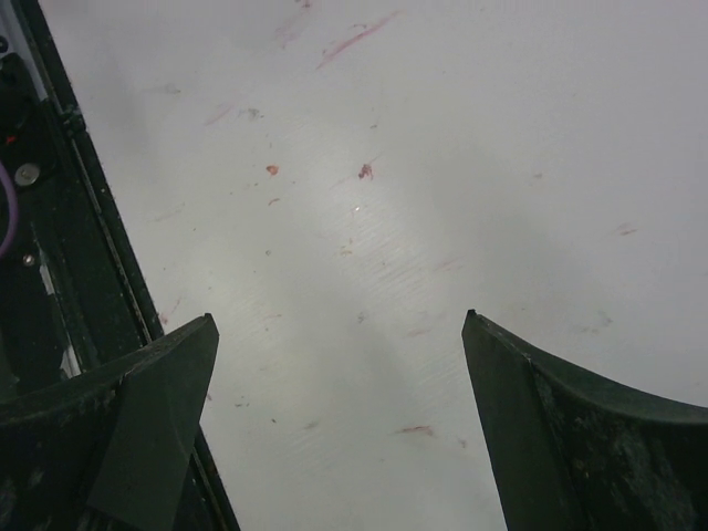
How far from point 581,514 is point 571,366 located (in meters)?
0.030

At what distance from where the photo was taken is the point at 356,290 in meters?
0.374

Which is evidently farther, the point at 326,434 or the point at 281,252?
the point at 281,252

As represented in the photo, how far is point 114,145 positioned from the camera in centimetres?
46.8

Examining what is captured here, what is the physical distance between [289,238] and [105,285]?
0.613 ft

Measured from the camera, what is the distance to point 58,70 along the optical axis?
1.714 feet

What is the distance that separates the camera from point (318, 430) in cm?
34.4

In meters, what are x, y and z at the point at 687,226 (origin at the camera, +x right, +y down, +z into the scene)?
(0.266, -0.034, 0.345)

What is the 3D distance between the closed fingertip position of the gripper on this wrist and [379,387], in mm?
213

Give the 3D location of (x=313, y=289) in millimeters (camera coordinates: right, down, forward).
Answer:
(-38, 19, 380)

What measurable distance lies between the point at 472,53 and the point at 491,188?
0.151 m

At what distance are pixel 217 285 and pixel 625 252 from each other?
0.349 meters

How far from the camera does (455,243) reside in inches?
14.66

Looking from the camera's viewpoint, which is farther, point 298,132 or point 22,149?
point 22,149

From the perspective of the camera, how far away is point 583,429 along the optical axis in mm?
71

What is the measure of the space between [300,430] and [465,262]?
0.631 feet

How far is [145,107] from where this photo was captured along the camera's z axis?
47.8 centimetres

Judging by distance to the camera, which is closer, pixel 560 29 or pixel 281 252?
pixel 281 252

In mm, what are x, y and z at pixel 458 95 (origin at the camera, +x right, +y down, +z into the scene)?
(98, -166, 417)

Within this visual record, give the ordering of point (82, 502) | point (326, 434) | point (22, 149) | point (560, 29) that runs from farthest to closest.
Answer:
1. point (22, 149)
2. point (560, 29)
3. point (326, 434)
4. point (82, 502)

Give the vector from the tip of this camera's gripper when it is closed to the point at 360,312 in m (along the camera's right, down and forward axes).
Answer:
(0.009, 0.018, 0.218)

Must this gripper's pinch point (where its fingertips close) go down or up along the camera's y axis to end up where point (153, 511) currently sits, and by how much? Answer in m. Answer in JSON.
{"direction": "down", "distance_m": 0.038}

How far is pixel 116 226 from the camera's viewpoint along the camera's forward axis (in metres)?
0.439

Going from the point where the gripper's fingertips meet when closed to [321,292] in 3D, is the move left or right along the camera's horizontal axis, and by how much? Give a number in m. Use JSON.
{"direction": "left", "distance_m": 0.025}

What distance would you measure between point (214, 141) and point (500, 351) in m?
0.413

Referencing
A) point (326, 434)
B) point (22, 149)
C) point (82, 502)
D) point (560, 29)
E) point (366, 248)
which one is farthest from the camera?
point (22, 149)

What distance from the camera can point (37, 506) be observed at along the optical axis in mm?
67
